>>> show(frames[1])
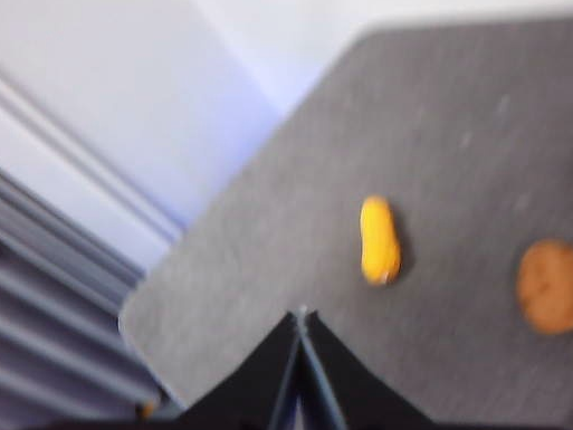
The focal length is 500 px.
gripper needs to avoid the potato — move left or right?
Left
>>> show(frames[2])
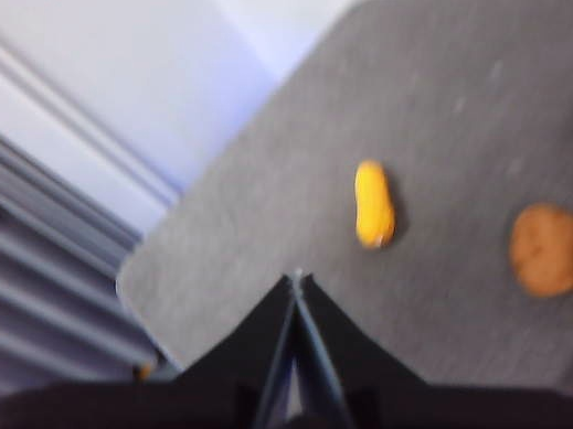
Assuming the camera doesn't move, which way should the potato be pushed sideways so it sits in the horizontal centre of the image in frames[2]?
Left
